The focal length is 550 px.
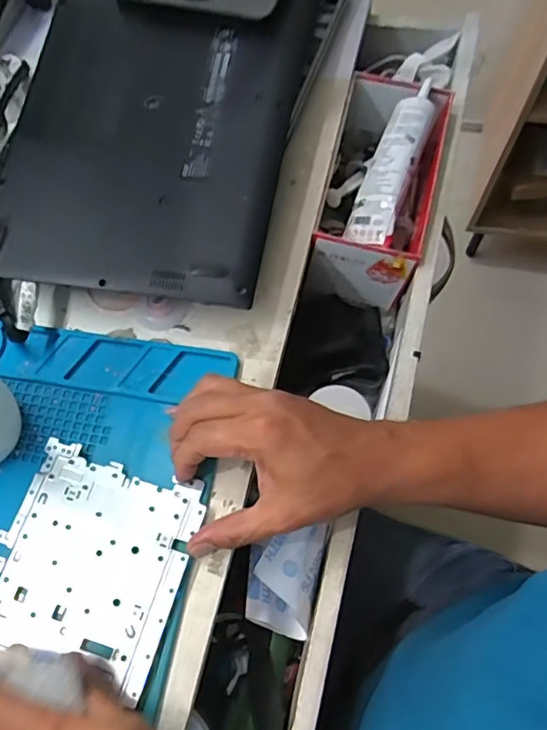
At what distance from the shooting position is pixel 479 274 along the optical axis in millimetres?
1364

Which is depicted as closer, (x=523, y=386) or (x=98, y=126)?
(x=98, y=126)

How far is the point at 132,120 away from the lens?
506 mm

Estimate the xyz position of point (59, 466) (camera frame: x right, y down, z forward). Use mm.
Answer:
(-162, 80, 392)

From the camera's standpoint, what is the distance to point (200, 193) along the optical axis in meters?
0.463

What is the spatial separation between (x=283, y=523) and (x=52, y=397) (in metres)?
0.216

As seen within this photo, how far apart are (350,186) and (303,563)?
0.350 meters

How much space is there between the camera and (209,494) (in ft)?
1.273

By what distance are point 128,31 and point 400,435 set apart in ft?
1.422

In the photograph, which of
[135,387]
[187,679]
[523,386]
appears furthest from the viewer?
[523,386]

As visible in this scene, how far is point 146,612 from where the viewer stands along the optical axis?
340 mm

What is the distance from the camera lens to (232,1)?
0.531 metres

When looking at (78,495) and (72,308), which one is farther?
(72,308)

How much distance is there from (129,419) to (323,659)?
225 millimetres

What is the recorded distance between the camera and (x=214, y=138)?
19.35 inches

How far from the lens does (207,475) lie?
1.299 ft

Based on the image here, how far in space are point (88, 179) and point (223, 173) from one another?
0.116 metres

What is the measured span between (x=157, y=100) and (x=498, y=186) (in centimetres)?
90.7

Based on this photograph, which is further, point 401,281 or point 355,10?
point 355,10

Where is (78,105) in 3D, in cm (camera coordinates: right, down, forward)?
(-17.4, -21.5, 51.9)

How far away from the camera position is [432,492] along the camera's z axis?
36.7cm

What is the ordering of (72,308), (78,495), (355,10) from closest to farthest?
(78,495), (72,308), (355,10)

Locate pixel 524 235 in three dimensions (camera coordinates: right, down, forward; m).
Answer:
(0.519, -0.244, 1.311)
